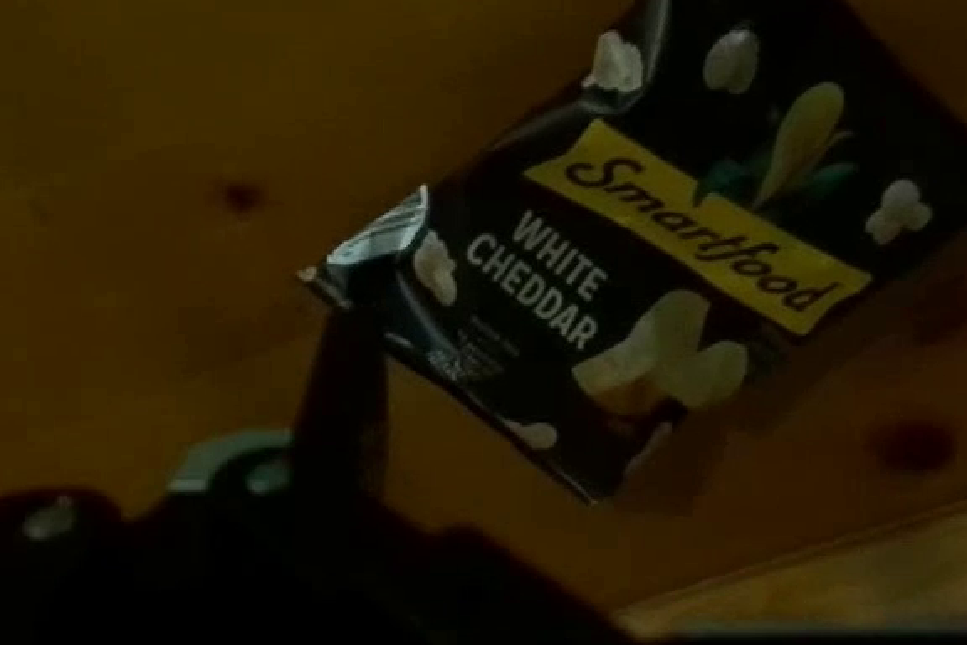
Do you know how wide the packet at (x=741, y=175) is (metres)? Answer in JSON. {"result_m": 0.147}
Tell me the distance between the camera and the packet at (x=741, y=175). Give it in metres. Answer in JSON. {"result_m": 0.319}
